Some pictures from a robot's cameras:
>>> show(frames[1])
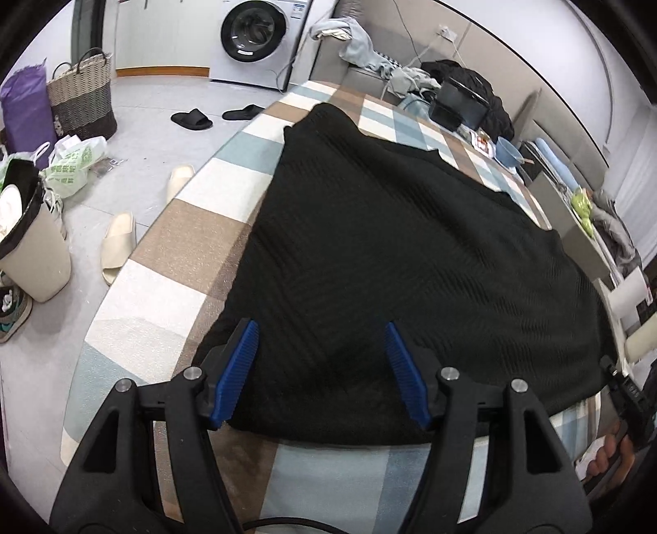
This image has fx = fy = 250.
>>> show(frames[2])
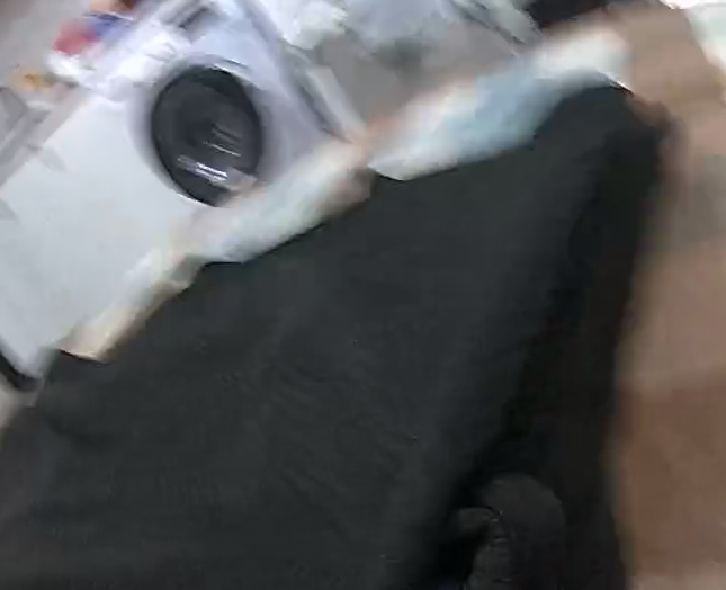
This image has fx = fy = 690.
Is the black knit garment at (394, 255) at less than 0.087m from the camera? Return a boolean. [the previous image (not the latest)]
false
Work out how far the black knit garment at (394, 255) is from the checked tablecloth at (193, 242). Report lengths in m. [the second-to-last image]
approximately 0.169m
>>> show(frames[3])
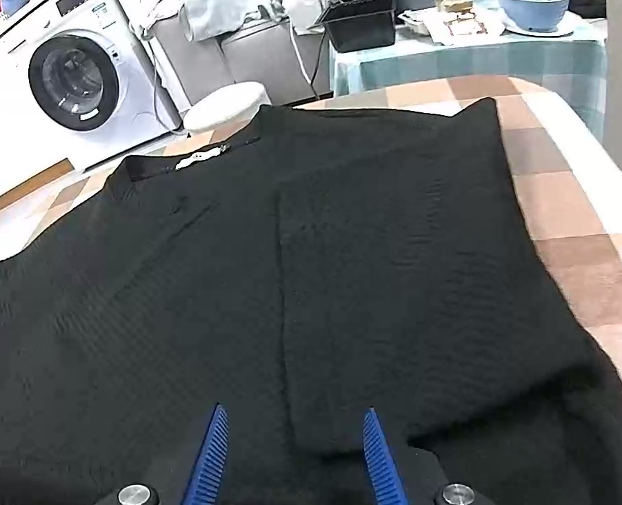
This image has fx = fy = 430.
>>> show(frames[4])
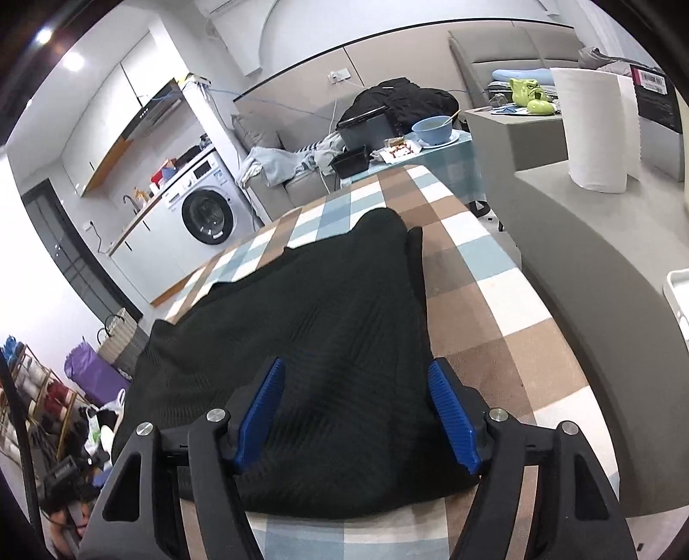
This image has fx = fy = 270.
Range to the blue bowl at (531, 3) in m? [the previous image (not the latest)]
approximately 0.714m
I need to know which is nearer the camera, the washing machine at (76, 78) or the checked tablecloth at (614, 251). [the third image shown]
the checked tablecloth
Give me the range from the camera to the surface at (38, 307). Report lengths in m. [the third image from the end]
approximately 3.338m
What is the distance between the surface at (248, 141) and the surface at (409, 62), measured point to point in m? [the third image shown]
approximately 0.544m
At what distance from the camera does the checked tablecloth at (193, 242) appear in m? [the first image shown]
approximately 0.186m
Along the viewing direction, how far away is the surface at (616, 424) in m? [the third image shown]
approximately 0.142m
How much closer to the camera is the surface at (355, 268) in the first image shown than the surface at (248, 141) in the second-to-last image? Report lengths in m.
0.233m
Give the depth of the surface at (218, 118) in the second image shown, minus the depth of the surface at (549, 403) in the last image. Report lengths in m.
2.302m
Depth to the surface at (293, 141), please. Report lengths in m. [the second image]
approximately 2.380m
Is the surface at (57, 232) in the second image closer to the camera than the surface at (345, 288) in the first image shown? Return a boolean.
false
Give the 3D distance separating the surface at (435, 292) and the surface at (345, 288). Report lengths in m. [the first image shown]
approximately 0.089m
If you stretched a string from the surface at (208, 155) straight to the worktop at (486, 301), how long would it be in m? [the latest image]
approximately 2.324m
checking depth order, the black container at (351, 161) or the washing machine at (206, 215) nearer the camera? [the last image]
the black container
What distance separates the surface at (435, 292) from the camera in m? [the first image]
approximately 0.206m
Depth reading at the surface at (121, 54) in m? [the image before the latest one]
approximately 1.682m
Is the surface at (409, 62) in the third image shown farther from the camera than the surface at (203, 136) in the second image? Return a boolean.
false
